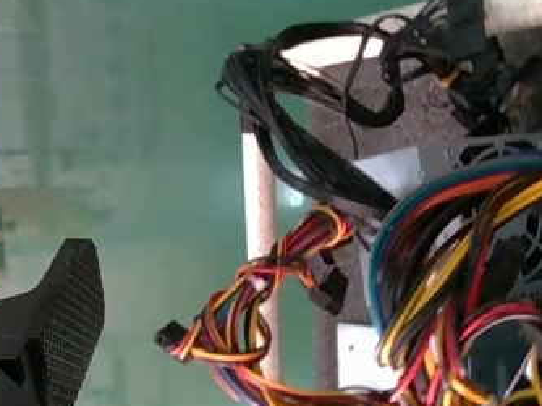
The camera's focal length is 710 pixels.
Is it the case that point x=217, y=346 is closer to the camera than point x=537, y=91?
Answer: Yes.
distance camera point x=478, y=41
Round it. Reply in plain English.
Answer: I'd say 39 cm.
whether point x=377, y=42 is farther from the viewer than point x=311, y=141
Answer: Yes.
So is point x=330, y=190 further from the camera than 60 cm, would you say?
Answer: No.
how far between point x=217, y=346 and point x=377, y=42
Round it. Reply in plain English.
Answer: approx 23 cm
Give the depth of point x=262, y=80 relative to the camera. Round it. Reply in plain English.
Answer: 37 cm or so.
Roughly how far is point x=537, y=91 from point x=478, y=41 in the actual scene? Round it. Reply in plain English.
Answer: ~9 cm
